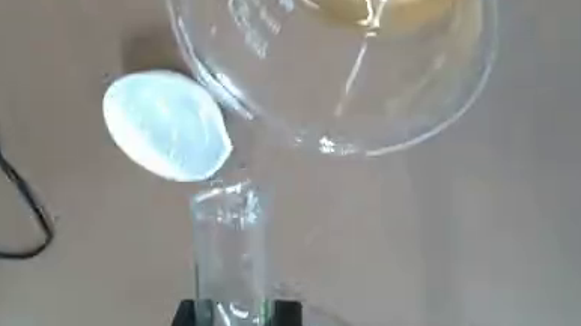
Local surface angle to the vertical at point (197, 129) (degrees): 85
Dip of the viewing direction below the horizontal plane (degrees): 43
